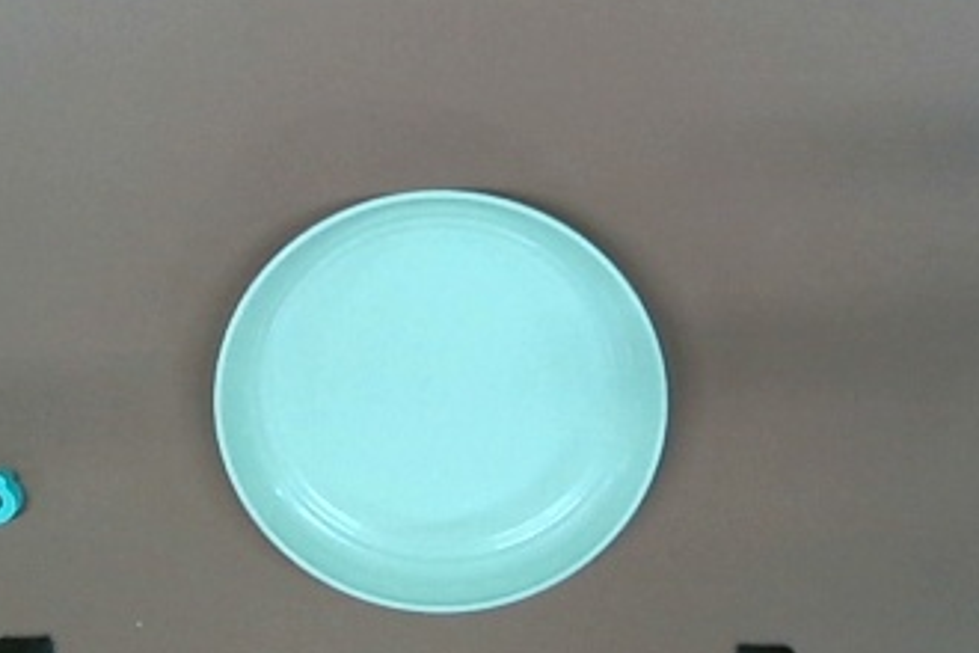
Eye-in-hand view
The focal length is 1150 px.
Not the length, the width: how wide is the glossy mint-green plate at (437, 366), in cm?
Looks like 19.8 centimetres.
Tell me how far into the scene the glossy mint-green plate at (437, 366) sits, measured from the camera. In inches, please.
Roughly 20.5 inches from the viewpoint.
